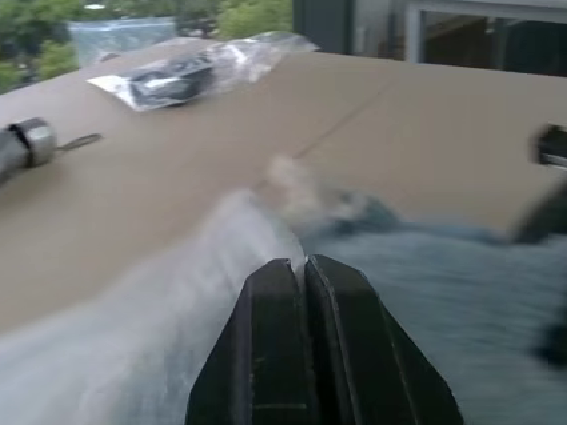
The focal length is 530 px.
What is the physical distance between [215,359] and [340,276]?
0.95 inches

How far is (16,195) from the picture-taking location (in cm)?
38.2

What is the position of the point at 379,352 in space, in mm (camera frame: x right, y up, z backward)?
(12, -18, -67)

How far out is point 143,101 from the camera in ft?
1.787

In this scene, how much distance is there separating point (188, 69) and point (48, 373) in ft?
1.429

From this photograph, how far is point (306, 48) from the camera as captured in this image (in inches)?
28.38

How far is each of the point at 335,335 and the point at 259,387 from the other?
0.014 meters

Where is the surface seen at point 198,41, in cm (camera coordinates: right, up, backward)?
(-11.7, 23.4, -73.5)

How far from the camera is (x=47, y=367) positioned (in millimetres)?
187

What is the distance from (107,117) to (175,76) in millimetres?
86

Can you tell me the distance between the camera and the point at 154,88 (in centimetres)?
55.0

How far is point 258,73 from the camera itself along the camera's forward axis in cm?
62.3

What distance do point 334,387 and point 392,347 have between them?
1.0 cm

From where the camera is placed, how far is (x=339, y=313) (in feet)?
0.240

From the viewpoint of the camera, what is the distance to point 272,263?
0.096 meters

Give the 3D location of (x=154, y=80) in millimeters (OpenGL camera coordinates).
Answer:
(-135, 138, -558)

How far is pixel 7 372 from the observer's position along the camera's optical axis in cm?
19.2
